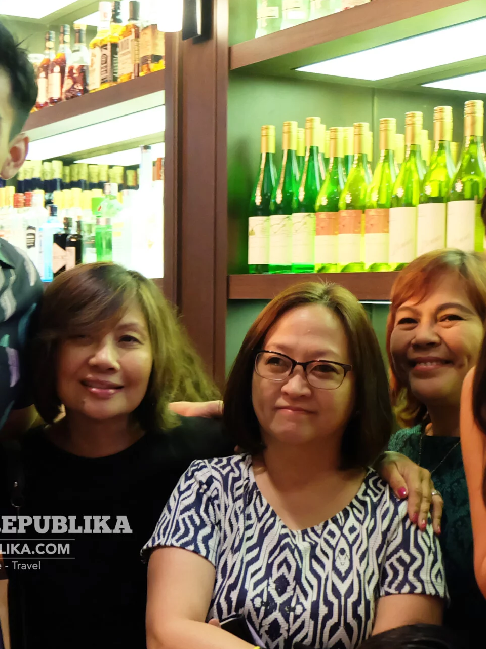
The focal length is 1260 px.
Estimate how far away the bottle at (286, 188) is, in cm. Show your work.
Opposite edges: (292, 121), (277, 272)
Physical size ≈ 33.1 cm
Apparent size = √((292 - 277)² + (272 - 121)²) = 152 px
Depth = focal length × physical size / apparent size = 1260 × 33.1 / 152 = 274.4 cm
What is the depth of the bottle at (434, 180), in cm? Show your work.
Opposite edges: (446, 105), (428, 251)
Physical size ≈ 27.0 cm
Apparent size = √((446 - 428)² + (251 - 105)²) = 147 px
Depth = focal length × physical size / apparent size = 1260 × 27.0 / 147 = 231.4 cm
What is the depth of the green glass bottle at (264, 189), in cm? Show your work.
Opposite edges: (269, 124), (255, 273)
Physical size ≈ 33.4 cm
Apparent size = √((269 - 255)² + (273 - 124)²) = 150 px
Depth = focal length × physical size / apparent size = 1260 × 33.4 / 150 = 280.6 cm
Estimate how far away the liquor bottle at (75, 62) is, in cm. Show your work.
Opposite edges: (83, 25), (70, 98)
Physical size ≈ 22.2 cm
Apparent size = √((83 - 70)² + (98 - 25)²) = 74 px
Depth = focal length × physical size / apparent size = 1260 × 22.2 / 74 = 378.0 cm
